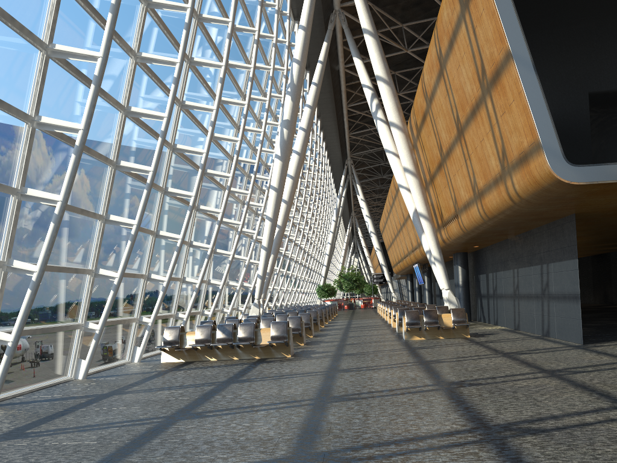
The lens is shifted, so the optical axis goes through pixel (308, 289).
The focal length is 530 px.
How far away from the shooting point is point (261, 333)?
13.1 m

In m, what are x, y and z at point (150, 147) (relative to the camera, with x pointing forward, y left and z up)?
(12.42, 3.68, 3.31)

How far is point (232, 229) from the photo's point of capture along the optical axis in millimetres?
21139

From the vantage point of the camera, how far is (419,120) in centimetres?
1764

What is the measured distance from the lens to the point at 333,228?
171 ft

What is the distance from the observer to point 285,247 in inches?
1161

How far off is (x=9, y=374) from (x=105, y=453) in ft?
15.6

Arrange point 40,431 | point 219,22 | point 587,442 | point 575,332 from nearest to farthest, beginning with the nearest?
point 587,442, point 40,431, point 575,332, point 219,22

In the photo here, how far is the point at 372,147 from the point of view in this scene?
181 ft

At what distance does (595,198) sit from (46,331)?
10.5 meters

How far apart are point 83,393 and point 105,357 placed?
11.1ft

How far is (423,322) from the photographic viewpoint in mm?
15896

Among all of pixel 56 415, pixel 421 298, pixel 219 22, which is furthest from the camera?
pixel 421 298

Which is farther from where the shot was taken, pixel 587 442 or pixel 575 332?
pixel 575 332

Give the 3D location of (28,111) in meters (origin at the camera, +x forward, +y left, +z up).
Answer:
(8.03, 4.24, 2.68)

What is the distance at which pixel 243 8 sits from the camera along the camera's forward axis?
55.8 ft

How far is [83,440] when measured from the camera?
18.8 feet

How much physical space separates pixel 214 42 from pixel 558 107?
31.7ft

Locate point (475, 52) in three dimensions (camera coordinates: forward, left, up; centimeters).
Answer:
(1045, -329, 466)

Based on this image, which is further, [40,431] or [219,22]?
[219,22]

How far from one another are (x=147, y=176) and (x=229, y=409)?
748cm

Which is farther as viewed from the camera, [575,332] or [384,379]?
[575,332]

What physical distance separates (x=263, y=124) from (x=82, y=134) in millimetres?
11396
